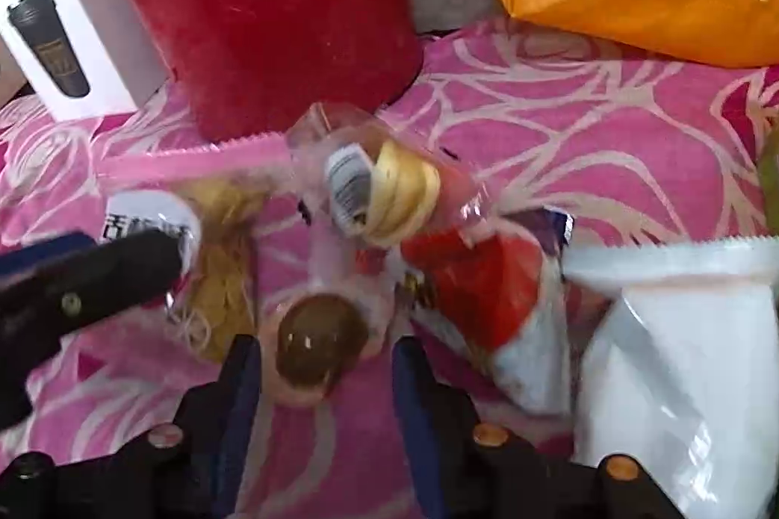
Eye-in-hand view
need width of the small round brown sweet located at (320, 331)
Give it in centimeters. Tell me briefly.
Around 2.7 cm across.
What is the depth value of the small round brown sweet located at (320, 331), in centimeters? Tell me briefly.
About 13.1 cm from the camera.
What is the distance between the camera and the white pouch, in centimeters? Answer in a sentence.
The camera is 7.7 cm from the white pouch.
